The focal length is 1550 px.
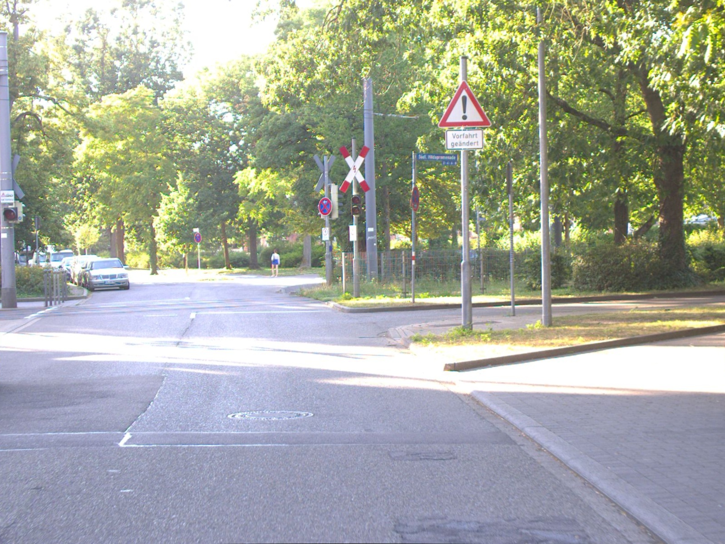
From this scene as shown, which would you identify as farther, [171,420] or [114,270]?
[114,270]

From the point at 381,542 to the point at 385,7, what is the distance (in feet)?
70.4

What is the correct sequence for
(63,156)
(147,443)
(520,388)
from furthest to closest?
1. (63,156)
2. (520,388)
3. (147,443)

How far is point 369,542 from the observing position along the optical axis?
8142 millimetres

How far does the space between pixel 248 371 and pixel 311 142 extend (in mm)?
42505

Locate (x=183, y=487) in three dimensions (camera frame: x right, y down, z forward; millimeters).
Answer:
(-1156, 1379, 10019)

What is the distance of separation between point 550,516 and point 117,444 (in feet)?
14.4

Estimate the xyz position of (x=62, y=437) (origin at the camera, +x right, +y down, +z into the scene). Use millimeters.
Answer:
(-2424, 1329, 12506)

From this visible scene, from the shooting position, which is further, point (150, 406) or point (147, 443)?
point (150, 406)

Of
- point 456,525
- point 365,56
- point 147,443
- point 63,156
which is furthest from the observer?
point 63,156

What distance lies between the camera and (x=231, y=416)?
46.4ft

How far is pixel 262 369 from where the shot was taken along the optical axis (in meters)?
19.6

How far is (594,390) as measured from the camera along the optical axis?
16.0 meters

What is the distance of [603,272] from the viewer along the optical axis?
124ft

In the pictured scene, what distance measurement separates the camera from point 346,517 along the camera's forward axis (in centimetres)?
892

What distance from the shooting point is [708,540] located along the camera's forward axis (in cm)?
794

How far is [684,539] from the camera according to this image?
7.93 meters

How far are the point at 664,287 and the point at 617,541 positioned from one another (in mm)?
29224

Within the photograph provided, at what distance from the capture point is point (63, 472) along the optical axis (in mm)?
10601

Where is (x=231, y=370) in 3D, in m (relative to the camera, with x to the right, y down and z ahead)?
(-1.67, 1.24, 19.70)

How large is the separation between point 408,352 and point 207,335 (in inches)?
247

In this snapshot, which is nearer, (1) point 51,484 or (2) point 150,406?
(1) point 51,484

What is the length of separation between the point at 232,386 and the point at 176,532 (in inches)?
358
